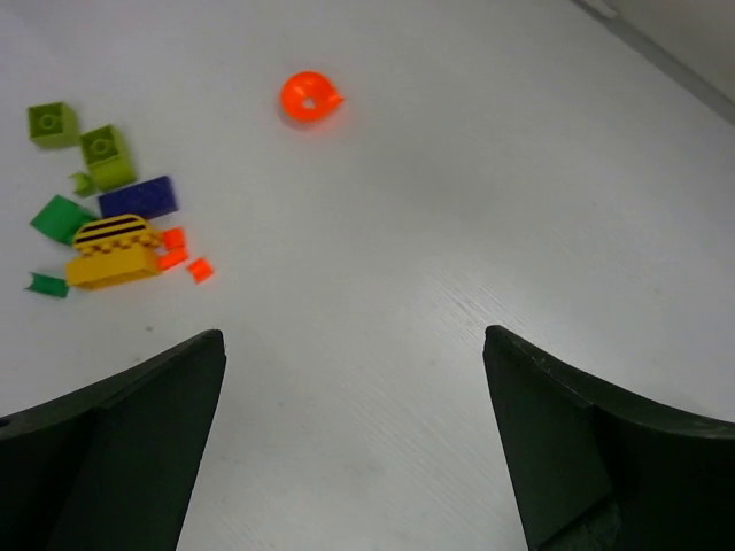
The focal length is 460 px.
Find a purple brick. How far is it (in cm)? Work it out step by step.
Pixel: (149, 200)
Edge pixels: (101, 213), (173, 192)
Size in pixels = √((173 − 101)² + (213 − 192)²) = 75 px
Real size ≈ 6.4 cm
Depth = focal length × real size ÷ size in pixels = 460 × 6.4 ÷ 75 = 39.3 cm
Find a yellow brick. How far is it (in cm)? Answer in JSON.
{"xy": [93, 272], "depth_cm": 36.0}
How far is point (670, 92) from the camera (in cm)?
41.7
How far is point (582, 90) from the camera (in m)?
0.417
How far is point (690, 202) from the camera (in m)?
0.399
